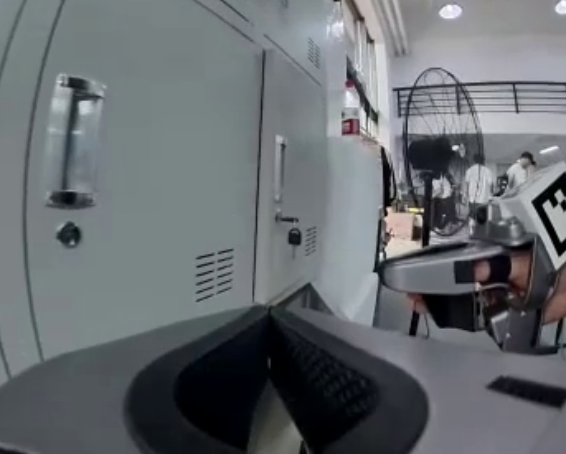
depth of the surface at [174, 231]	26 cm
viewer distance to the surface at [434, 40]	410 cm
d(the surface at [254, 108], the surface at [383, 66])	548 cm
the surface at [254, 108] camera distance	35 cm
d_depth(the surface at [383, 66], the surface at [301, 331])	425 cm
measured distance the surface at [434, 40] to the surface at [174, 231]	654 cm
